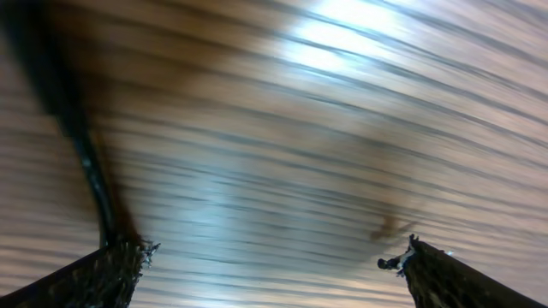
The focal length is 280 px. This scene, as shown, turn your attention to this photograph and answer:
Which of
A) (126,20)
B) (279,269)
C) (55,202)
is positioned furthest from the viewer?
(279,269)

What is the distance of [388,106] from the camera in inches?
3.12

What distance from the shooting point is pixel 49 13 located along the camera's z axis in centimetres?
6.1

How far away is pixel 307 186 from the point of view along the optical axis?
9.0 cm

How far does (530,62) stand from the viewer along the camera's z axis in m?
0.077

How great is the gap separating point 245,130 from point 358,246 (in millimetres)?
64

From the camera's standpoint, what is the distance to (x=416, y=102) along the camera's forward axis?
79mm

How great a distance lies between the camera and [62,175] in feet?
0.264

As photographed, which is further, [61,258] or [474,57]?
[61,258]

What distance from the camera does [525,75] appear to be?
0.078 meters

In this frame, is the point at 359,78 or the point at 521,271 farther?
the point at 521,271

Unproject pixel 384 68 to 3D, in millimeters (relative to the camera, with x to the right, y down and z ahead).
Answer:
(29, -23, 74)

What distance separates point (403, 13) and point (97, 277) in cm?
10.4

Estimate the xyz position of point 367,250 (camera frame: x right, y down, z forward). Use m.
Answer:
(0.036, 0.037, 0.107)

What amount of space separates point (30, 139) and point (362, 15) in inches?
3.65

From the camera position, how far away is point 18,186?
0.081 meters

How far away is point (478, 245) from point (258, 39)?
11.7 centimetres
